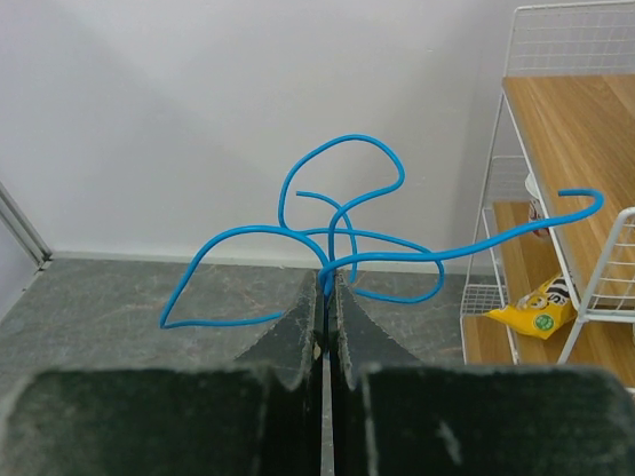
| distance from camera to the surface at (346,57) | 614 millimetres |
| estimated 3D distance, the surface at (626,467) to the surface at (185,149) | 798 millimetres |
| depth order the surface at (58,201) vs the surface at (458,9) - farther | The surface at (58,201) |
